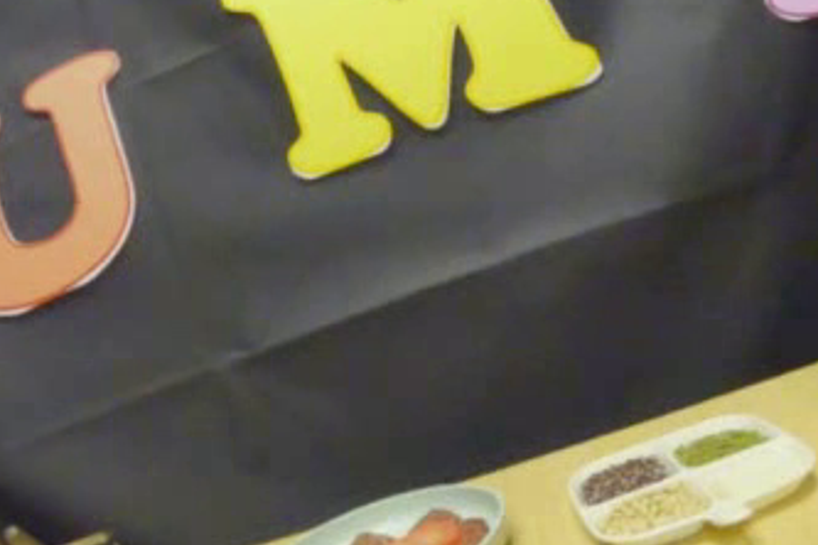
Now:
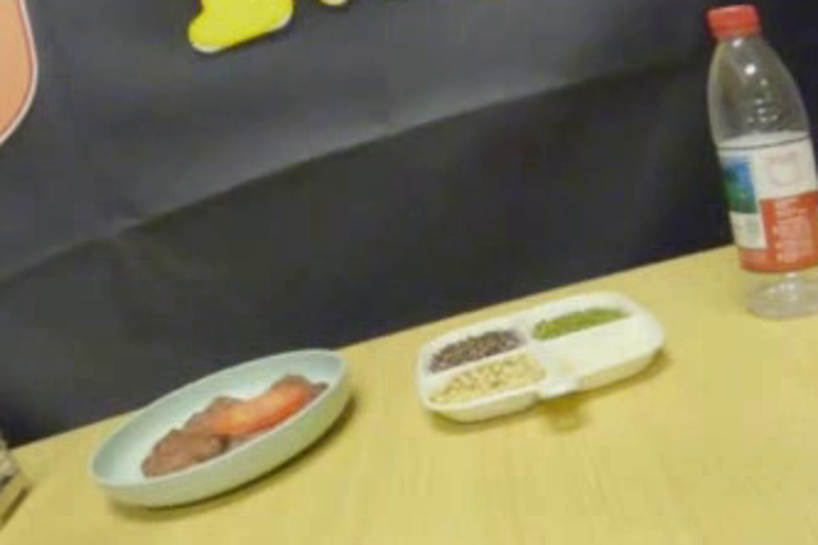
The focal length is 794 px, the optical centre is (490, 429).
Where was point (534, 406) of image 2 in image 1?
[704, 532]
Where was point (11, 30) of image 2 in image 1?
[102, 151]
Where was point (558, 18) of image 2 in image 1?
[651, 136]
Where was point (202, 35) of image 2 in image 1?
[302, 161]
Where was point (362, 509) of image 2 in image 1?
out of view
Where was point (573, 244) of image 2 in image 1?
[681, 360]
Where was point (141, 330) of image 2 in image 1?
[259, 459]
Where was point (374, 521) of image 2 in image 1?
out of view
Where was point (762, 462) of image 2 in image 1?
out of view
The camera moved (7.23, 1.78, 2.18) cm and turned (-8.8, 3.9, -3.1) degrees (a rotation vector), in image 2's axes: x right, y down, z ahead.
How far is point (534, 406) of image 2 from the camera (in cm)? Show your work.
Same point in image 1: (704, 532)
Lens distortion: too large to triangulate
Estimated depth ≈ 49.0 cm
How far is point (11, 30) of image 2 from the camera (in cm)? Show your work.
Same point in image 1: (102, 151)
Lens distortion: too large to triangulate
Estimated depth ≈ 65.7 cm
